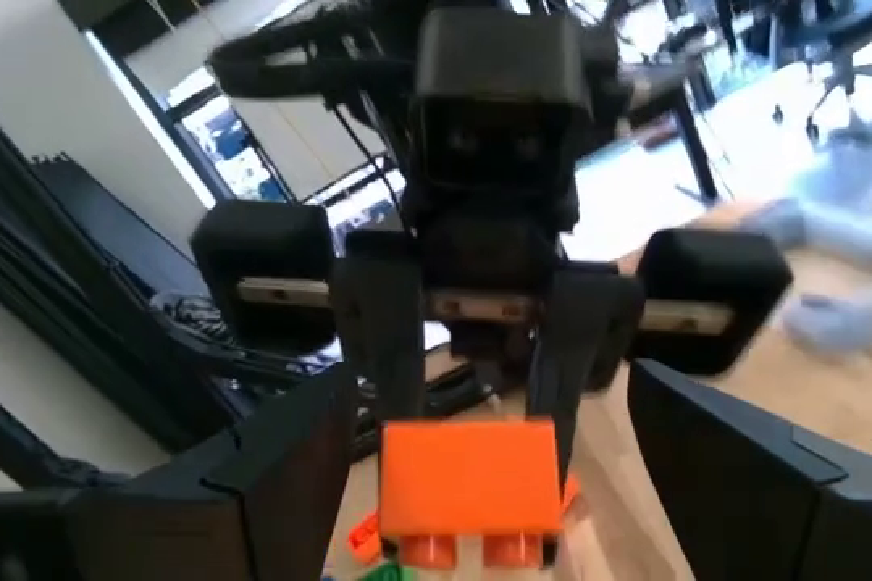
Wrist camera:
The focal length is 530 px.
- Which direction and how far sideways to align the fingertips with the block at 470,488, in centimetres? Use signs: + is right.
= -0.7
